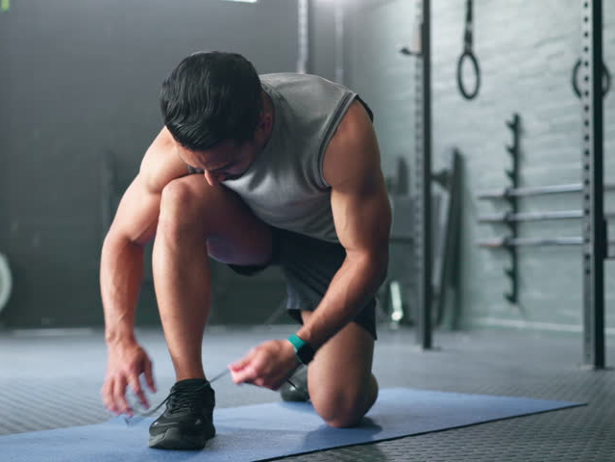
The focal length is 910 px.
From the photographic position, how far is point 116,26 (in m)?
6.06

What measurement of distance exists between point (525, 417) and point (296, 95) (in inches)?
39.6

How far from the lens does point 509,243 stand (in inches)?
213

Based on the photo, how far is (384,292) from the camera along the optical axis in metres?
6.32

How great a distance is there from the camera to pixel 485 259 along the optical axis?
18.7 ft

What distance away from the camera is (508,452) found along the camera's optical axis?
1696mm

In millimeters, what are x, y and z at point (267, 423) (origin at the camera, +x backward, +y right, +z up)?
(-2031, -90, -430)

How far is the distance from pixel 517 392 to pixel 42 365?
183cm

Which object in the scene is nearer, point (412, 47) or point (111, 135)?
point (412, 47)

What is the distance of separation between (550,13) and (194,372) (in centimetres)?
417

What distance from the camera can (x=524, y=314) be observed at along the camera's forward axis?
540 centimetres

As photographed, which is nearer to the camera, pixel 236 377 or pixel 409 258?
pixel 236 377

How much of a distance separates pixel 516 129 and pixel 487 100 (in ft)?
1.11

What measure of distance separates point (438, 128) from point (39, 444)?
4.76m

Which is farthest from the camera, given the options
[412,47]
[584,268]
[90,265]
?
[90,265]

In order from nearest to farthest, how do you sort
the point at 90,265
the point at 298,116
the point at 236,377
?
the point at 236,377, the point at 298,116, the point at 90,265

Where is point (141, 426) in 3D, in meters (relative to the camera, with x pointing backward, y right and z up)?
(-1.97, -0.36, -0.43)

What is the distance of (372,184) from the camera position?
5.29 ft

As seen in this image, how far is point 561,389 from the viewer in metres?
2.79

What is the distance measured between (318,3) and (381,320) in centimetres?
240

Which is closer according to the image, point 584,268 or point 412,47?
point 584,268

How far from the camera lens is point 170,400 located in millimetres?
1693

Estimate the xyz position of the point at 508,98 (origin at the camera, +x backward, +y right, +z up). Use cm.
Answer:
(-556, 122, 80)
